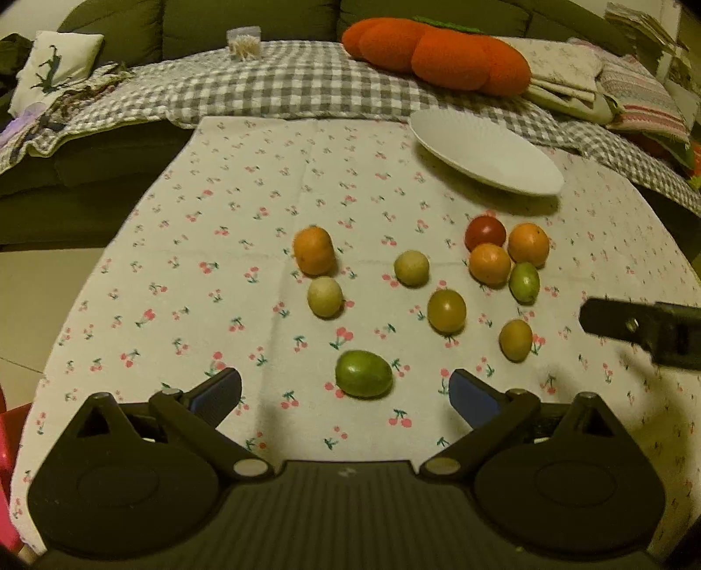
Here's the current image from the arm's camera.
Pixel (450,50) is 5.2 in above the work surface.
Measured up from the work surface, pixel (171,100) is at 2.0 in.
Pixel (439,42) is 5.5 in above the work surface.
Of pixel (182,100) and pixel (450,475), pixel (450,475) is higher.
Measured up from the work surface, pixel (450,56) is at 4.8 in.
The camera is 7.4 in above the work surface.
